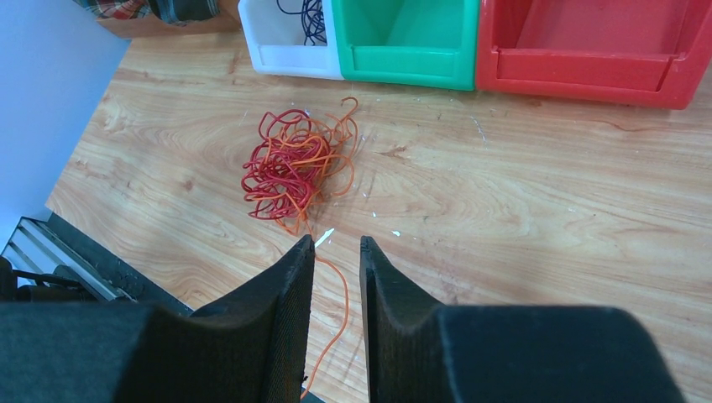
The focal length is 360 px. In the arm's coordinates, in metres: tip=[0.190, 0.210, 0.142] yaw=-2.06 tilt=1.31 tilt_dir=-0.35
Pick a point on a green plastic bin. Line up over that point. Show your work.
Green plastic bin: at (404, 27)
Where the gripper would land: (431, 292)
Error right in the picture ≈ -0.001 m
Error up in the picture ≈ 0.249 m
Picture right, in the arm's axes = (cos(yaw), sin(yaw)) = (cos(-2.06), sin(-2.06)) = (-0.470, -0.883)
Picture up, in the arm's axes = (-sin(yaw), cos(yaw)) = (0.883, -0.470)
Move = error right · picture right + error up · picture up = -0.001 · (-0.470, -0.883) + 0.249 · (0.883, -0.470) = (0.220, -0.116) m
Goal = tip + move = (0.190, 0.210) + (0.220, -0.116) = (0.410, 0.094) m
Length of the move = √(0.220² + (-0.116)²) = 0.249 m
Already lined up (within 0.02 m)? 0.249 ≥ 0.02, so no
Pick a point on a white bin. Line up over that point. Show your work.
White bin: at (280, 54)
Where the gripper would land: (431, 292)
Error right in the picture ≈ -0.118 m
Error up in the picture ≈ 0.234 m
Picture right, in the arm's axes = (cos(yaw), sin(yaw)) = (cos(-2.06), sin(-2.06)) = (-0.470, -0.883)
Picture up, in the arm's axes = (-sin(yaw), cos(yaw)) = (0.883, -0.470)
Move = error right · picture right + error up · picture up = -0.118 · (-0.470, -0.883) + 0.234 · (0.883, -0.470) = (0.262, -0.006) m
Goal = tip + move = (0.190, 0.210) + (0.262, -0.006) = (0.452, 0.204) m
Length of the move = √(0.262² + (-0.006)²) = 0.262 m
Already lined up (within 0.02 m)? 0.262 ≥ 0.02, so no
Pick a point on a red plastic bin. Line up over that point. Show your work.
Red plastic bin: at (634, 35)
Where the gripper would land: (431, 292)
Error right in the picture ≈ 0.161 m
Error up in the picture ≈ 0.160 m
Picture right, in the arm's axes = (cos(yaw), sin(yaw)) = (cos(-2.06), sin(-2.06)) = (-0.470, -0.883)
Picture up, in the arm's axes = (-sin(yaw), cos(yaw)) = (0.883, -0.470)
Move = error right · picture right + error up · picture up = 0.161 · (-0.470, -0.883) + 0.160 · (0.883, -0.470) = (0.066, -0.217) m
Goal = tip + move = (0.190, 0.210) + (0.066, -0.217) = (0.256, -0.007) m
Length of the move = √(0.066² + (-0.217)²) = 0.227 m
Already lined up (within 0.02 m)? 0.227 ≥ 0.02, so no
